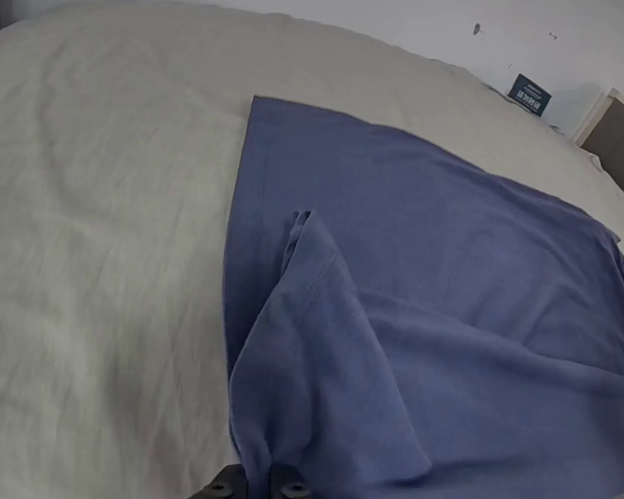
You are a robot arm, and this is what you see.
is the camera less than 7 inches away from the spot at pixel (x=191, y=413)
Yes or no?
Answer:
Yes
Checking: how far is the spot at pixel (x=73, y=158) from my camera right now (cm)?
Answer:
I'd estimate 20.4 centimeters.
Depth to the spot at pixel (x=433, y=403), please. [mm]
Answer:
Maybe 163 millimeters.
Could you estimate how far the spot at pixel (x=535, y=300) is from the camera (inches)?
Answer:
9.5 inches, roughly.
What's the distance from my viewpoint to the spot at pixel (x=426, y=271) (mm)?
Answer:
Its depth is about 223 millimeters.
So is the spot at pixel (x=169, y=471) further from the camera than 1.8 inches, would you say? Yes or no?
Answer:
Yes
